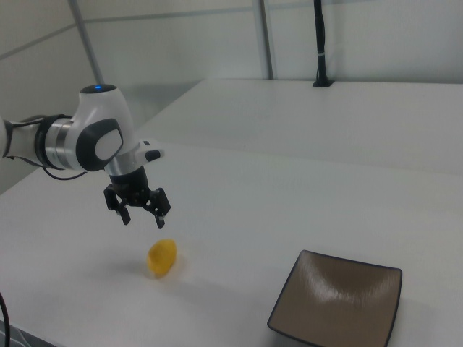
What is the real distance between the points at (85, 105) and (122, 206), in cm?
27.6
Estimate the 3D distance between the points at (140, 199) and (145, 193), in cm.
2.2
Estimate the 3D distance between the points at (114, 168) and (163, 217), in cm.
17.9
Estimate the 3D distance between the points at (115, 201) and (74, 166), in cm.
25.1
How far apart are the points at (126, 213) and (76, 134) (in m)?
0.317
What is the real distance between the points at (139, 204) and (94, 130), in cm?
24.4
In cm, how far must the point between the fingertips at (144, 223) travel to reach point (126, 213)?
4.9
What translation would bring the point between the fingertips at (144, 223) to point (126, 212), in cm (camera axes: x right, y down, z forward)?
-4.3, -2.7, 0.6
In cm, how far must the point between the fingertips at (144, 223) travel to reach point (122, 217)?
5.2
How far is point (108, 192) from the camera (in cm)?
99.5
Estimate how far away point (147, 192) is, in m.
0.967
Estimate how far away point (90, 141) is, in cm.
77.8
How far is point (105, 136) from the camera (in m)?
0.801
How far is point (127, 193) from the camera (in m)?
0.942
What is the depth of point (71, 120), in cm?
80.3
